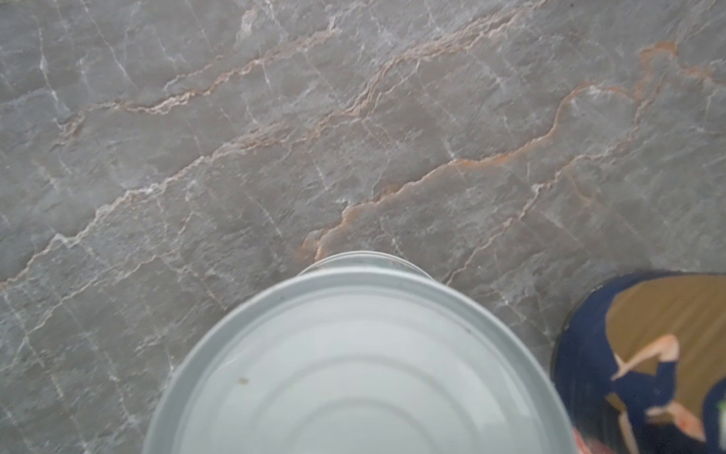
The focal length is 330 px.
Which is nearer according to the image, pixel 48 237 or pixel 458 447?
pixel 458 447

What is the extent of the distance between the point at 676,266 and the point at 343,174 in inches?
4.81

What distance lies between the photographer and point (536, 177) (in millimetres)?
121

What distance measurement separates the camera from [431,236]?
12.1 centimetres

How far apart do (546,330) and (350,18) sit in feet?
0.420

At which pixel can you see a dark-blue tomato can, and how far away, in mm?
(696,394), 73 mm

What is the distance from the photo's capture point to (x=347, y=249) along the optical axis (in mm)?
121

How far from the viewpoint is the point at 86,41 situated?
125 mm

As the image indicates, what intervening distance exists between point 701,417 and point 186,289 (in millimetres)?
143

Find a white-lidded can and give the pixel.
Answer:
(362, 394)

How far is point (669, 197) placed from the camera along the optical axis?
0.121 metres

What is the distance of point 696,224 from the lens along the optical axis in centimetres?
12.0

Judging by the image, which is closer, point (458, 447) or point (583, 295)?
point (458, 447)

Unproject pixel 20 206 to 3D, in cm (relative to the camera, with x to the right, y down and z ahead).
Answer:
(-12.7, -0.7, 12.3)

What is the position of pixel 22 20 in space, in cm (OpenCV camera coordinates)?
(-13.1, -7.4, 12.6)

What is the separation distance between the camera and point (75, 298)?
12.1 cm

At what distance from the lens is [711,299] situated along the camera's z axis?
0.086 m

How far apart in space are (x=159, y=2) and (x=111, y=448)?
0.504ft
